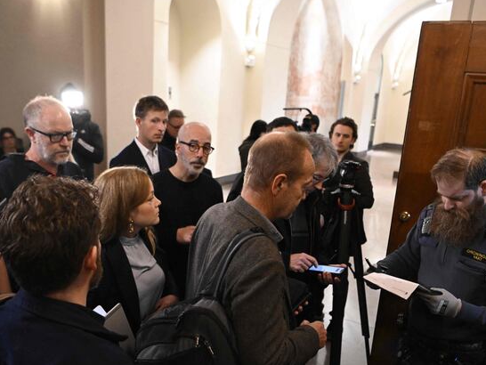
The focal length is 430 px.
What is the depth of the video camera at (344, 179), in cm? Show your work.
Edges: (324, 184), (357, 184)
Physical size: about 18.9 cm
Apparent size = 357 - 324 = 33 px
Depth = focal length * physical size / apparent size = 430 * 18.9 / 33 = 246.3 cm
